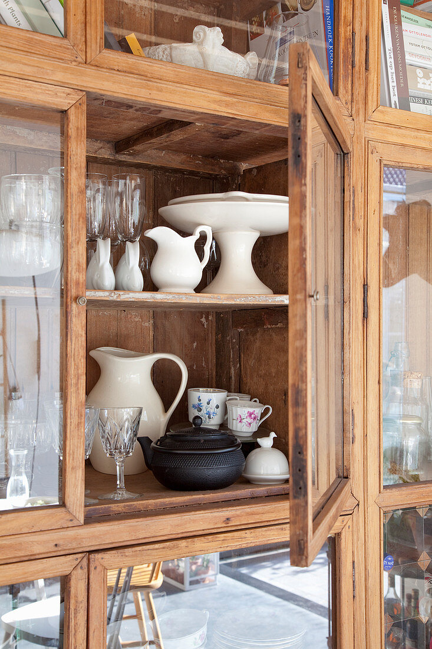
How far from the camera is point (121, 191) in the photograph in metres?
1.30

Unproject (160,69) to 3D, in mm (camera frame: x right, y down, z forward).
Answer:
(-104, -471, 1140)

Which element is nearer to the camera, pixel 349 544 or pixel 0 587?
pixel 0 587

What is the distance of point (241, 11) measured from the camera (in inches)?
50.4

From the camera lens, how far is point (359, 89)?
1.38 metres

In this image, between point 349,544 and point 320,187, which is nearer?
point 320,187

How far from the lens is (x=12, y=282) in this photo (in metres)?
1.06

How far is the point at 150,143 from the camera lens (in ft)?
4.55

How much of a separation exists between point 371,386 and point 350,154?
0.52 metres

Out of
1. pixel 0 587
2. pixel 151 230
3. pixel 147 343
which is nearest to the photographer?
pixel 0 587

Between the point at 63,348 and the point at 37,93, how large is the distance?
43 cm

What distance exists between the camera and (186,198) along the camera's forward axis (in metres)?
1.37

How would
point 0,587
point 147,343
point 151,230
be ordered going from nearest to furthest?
point 0,587 < point 151,230 < point 147,343

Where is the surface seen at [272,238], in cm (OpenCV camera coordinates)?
(14, -21, 153)

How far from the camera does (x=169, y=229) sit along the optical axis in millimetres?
1312

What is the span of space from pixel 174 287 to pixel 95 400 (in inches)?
12.8

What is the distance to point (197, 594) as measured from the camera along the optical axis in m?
1.23

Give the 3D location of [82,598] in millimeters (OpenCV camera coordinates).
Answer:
(-229, 469, 1055)

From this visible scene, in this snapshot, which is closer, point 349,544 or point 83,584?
point 83,584

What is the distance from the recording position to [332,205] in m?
1.26

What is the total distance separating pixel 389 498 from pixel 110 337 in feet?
2.53

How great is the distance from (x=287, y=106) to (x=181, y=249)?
373mm

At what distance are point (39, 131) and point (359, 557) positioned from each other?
3.59 feet
